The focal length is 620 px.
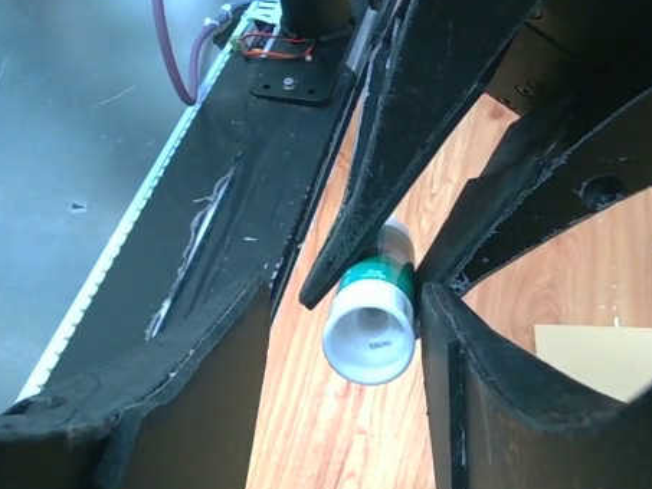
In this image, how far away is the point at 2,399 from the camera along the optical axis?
1.297ft

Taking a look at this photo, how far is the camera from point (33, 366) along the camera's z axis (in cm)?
40.5

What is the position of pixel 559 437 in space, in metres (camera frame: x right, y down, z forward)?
(0.016, 0.013, 0.042)

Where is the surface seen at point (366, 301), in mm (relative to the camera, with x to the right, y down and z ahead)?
(9, 11, 127)

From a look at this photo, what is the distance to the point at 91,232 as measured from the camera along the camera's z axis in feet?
1.52

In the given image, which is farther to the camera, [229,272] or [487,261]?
[229,272]

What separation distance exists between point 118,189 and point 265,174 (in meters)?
0.11

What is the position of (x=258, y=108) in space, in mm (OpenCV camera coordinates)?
(-56, -114, 518)

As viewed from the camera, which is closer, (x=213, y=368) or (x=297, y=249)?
(x=213, y=368)

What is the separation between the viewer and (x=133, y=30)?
606 millimetres

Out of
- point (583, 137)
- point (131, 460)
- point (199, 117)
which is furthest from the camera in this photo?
point (199, 117)

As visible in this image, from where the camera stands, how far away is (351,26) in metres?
0.56

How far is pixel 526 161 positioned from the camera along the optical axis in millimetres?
133

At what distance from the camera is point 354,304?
0.414ft

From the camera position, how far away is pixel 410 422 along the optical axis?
35.5 cm

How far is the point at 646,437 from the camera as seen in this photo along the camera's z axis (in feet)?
0.11

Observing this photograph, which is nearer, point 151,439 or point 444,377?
point 151,439

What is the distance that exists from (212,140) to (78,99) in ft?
0.47

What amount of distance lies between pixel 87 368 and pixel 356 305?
320 mm

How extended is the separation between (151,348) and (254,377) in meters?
0.03

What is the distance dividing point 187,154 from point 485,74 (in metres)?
0.41

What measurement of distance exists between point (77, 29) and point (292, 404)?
456 mm

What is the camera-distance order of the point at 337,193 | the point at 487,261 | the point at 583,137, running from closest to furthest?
the point at 583,137 → the point at 487,261 → the point at 337,193
